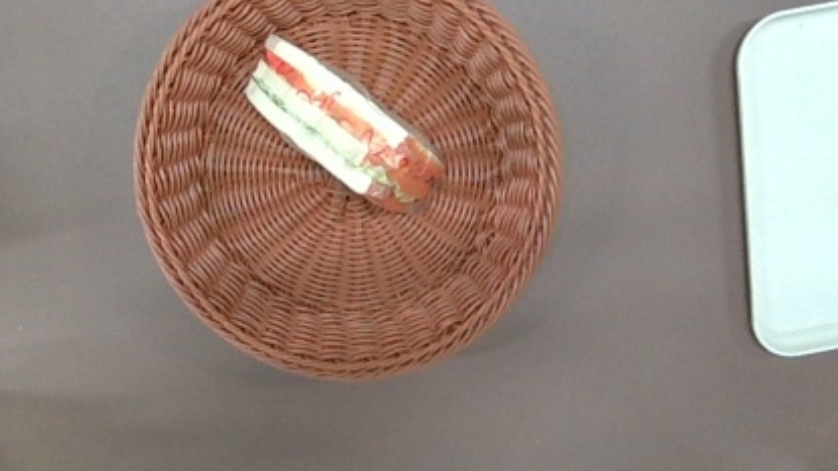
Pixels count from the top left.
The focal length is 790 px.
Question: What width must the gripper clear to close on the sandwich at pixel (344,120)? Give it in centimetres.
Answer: 5.0 cm.

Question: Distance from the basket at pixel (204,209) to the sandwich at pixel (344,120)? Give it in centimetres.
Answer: 16.0 cm.

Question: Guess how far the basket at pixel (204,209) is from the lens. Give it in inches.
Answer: 23.0 in.

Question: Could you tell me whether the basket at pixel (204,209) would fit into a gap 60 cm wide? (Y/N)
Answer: Y.

